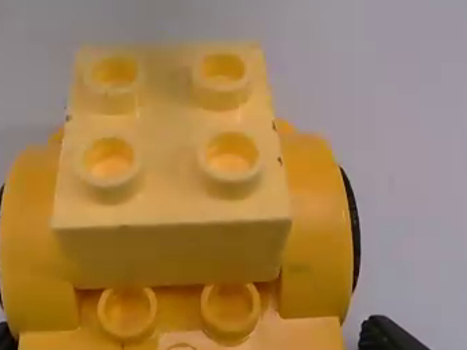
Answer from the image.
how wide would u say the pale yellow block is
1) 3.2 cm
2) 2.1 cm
1) 3.2 cm
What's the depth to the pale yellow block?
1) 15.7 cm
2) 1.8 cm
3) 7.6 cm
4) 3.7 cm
3) 7.6 cm
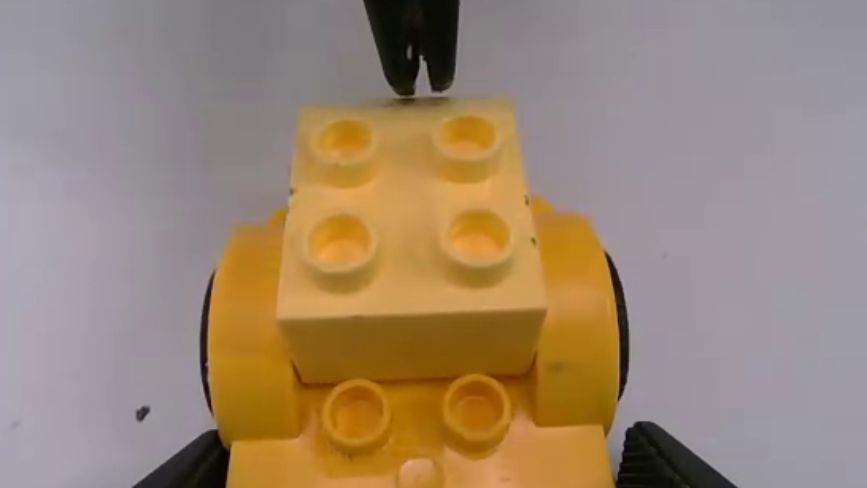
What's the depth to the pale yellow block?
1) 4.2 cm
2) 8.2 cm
2) 8.2 cm
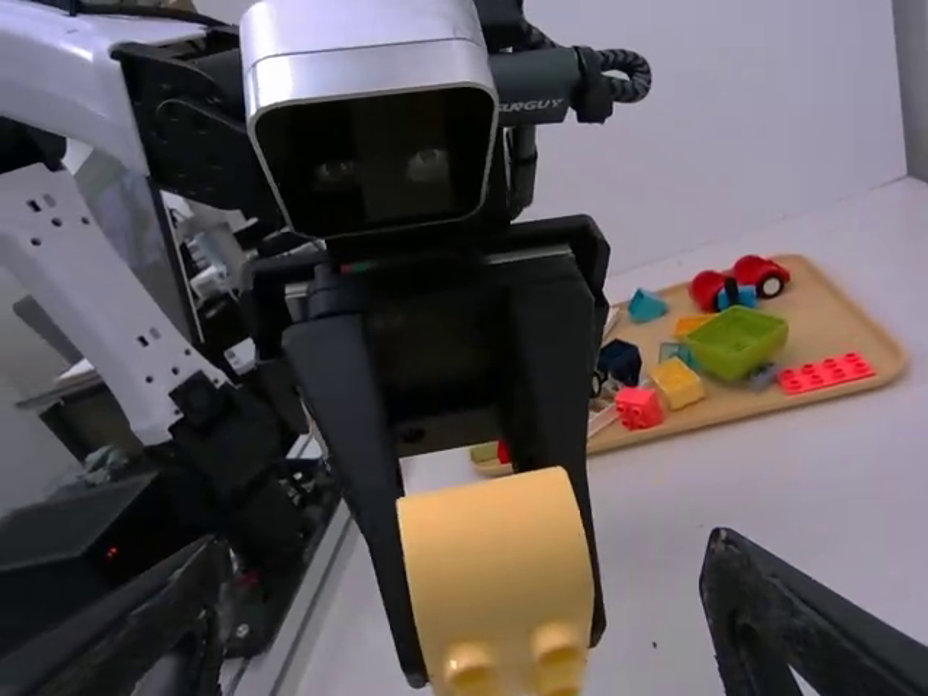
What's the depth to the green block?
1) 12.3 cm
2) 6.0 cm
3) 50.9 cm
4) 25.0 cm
3) 50.9 cm
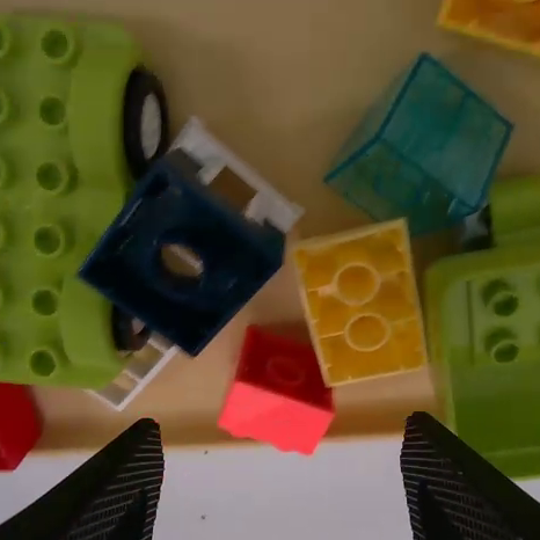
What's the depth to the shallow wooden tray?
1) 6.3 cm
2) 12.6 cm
2) 12.6 cm
